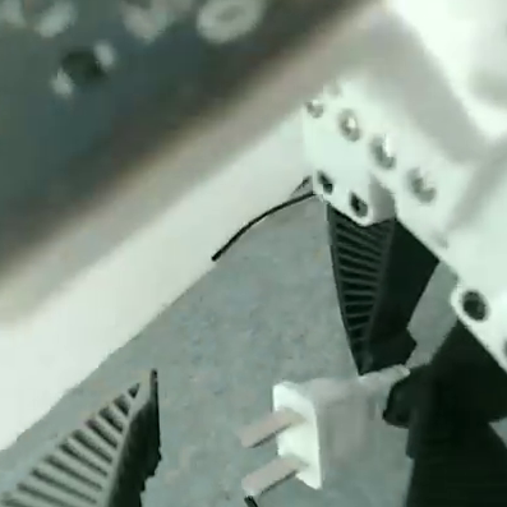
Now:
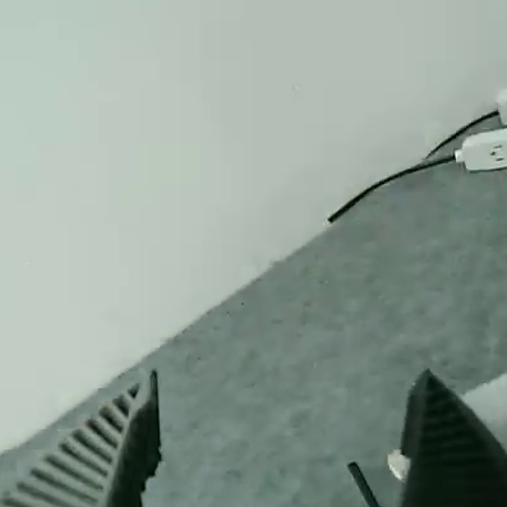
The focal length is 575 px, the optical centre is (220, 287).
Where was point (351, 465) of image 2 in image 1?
[247, 499]
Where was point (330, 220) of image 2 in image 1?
[213, 258]
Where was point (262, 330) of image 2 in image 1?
[157, 373]
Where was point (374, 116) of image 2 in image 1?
[242, 158]
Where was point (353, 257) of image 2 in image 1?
[237, 292]
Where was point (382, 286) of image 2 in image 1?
[265, 318]
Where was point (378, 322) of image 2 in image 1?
[264, 353]
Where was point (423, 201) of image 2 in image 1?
[295, 233]
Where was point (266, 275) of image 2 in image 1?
[157, 317]
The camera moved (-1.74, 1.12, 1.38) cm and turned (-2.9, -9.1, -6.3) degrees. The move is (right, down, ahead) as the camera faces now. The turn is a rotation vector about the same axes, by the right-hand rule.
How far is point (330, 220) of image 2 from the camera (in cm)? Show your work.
Match in image 1: (213, 258)
Lens distortion: small
With the camera's turn undone = (213, 258) rotated by (2.9, 9.1, 6.3) degrees = (310, 233)
Parallax in x = 310 - 330 = -20 px
Pixels from centre = 310 - 220 = 90 px
Depth = (focal length * move right - pixels from centre * move ahead) / parallax = (575 * (-1.74) - 90 * 1.38) / (-20) = (-1000.5 - 124.2) / (-20) = -1124.7 / (-20) = 56.2 cm
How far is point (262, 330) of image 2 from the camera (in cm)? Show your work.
Match in image 1: (157, 373)
Lens distortion: small
With the camera's turn undone = (157, 373) rotated by (2.9, 9.1, 6.3) degrees = (241, 341)
Parallax in x = 241 - 262 = -21 px
Pixels from centre = 241 - 220 = 21 px
Depth = (focal length * move right - pixels from centre * move ahead) / parallax = (575 * (-1.74) - 21 * 1.38) / (-21) = (-1000.5 - 28.98) / (-21) = -1029.48 / (-21) = 49.0 cm
